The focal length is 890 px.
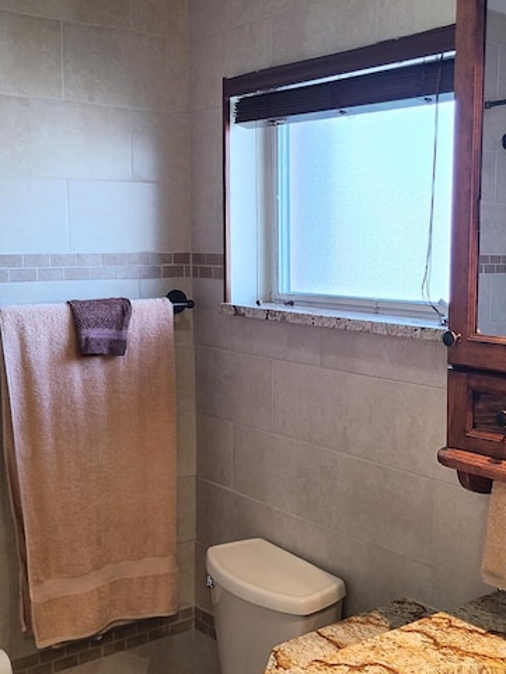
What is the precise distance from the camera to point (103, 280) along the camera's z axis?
250cm

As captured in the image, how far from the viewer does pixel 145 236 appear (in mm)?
2574

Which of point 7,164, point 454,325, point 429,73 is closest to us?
point 454,325

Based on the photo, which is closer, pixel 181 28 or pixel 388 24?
pixel 388 24

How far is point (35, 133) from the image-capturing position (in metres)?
2.37

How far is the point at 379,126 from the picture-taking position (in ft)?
7.18

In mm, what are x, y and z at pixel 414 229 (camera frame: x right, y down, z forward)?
(386, -258, 2105)

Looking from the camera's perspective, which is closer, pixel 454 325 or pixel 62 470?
pixel 454 325

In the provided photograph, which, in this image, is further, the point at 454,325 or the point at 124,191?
the point at 124,191

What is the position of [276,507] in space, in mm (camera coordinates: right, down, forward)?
(65, 461, 2380)

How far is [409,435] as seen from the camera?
1.95 metres

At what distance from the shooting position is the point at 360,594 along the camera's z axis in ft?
6.93

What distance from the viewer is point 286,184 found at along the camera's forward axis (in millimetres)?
2501

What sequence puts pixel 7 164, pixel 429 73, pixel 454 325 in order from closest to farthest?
1. pixel 454 325
2. pixel 429 73
3. pixel 7 164

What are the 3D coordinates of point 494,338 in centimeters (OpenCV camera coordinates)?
(38, 0, 138)

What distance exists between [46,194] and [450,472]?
129 cm

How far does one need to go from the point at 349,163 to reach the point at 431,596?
1.10m

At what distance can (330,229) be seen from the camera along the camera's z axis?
7.78 ft

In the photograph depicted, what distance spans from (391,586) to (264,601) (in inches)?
12.0

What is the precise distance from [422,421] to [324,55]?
899 millimetres

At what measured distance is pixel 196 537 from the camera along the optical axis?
8.92 ft

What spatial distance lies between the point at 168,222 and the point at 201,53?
1.60ft

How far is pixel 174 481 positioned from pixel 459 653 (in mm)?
1241
